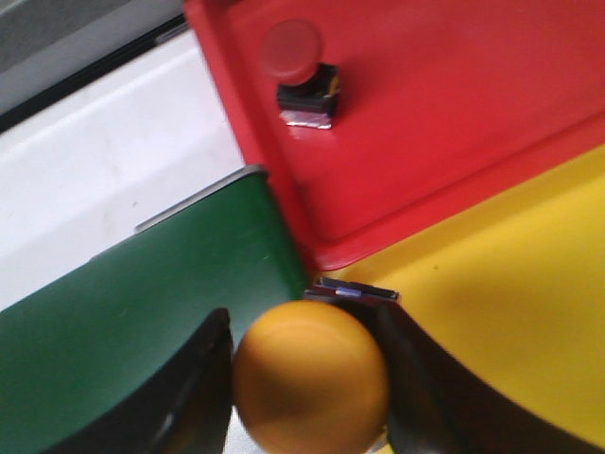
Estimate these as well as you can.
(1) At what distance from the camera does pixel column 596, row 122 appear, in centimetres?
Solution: 26.4 centimetres, roughly.
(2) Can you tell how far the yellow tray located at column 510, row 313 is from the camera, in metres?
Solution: Roughly 0.277 metres.
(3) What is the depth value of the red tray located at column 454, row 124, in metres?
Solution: Depth: 0.311 metres.
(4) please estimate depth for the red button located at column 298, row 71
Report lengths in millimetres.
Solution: About 263 millimetres from the camera.
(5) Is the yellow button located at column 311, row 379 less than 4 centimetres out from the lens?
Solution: no
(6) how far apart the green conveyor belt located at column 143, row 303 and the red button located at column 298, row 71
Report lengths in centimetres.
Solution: The distance is about 15.5 centimetres.
